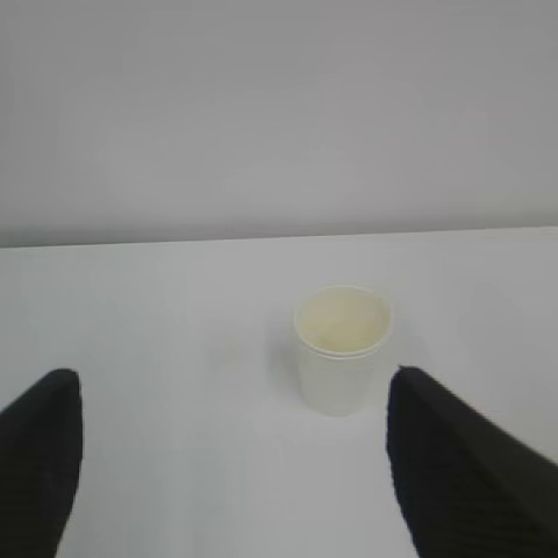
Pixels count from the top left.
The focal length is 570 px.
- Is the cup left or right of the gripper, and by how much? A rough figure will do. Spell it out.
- right nine centimetres
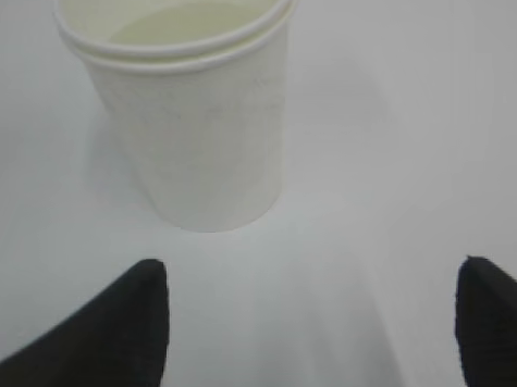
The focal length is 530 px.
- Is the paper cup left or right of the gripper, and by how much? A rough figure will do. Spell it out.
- left three centimetres
